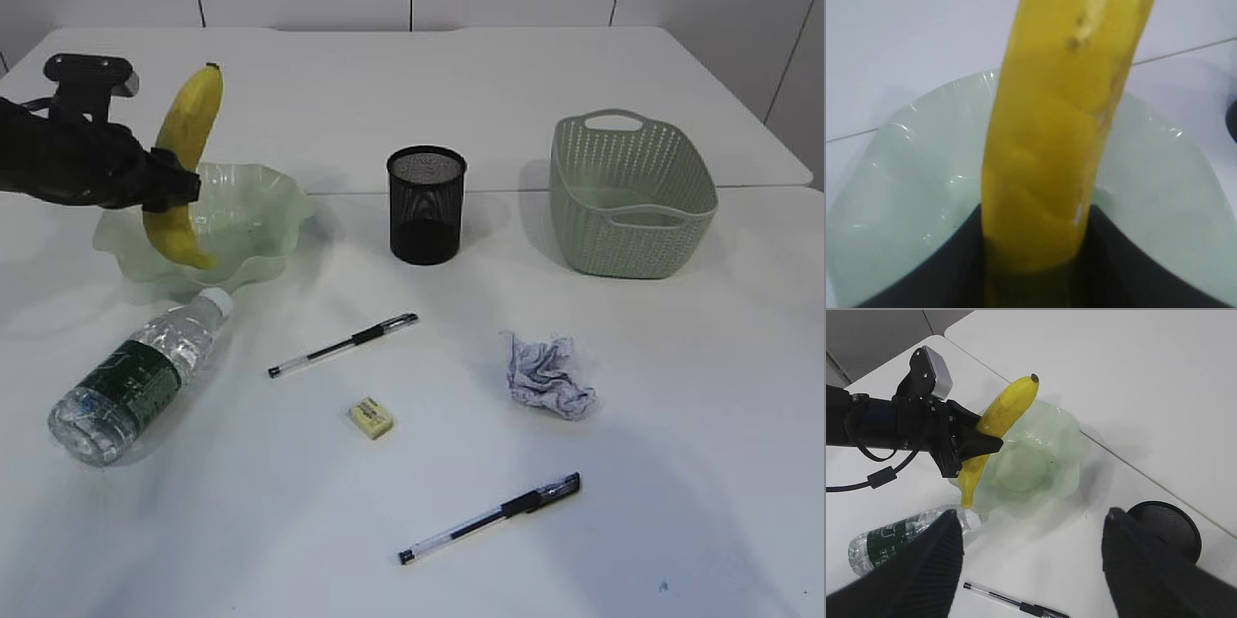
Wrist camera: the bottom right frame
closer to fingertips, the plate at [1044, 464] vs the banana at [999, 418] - The banana.
